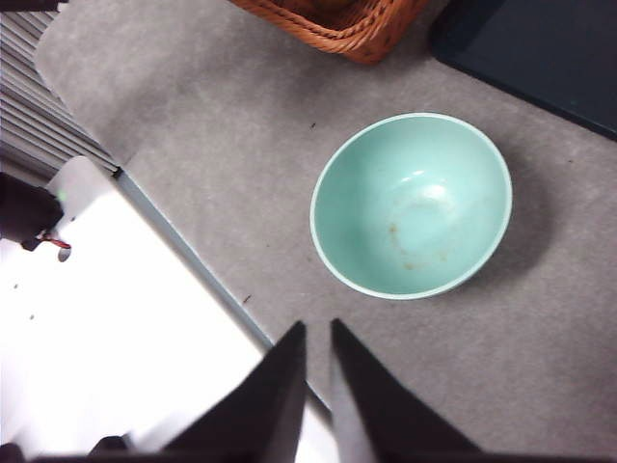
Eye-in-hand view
point (530, 445) camera range (centimetres): 24.2
measured depth of point (198, 449) (centimetres): 6.7
closest to lens, point (161, 75) or point (388, 186): point (388, 186)
